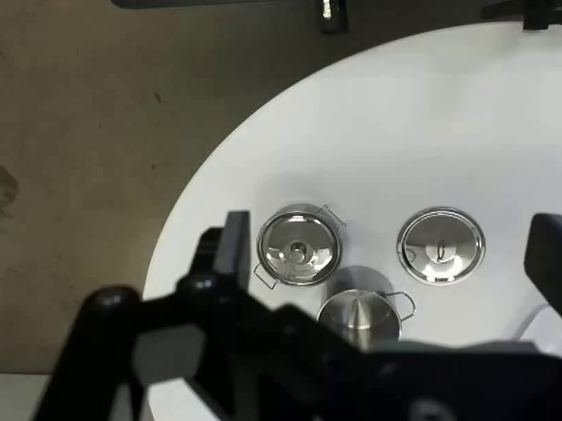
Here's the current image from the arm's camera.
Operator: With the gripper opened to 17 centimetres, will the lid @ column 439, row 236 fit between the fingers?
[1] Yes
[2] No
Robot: 1
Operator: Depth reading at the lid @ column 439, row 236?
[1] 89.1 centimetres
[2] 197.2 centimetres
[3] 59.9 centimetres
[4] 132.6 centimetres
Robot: 3
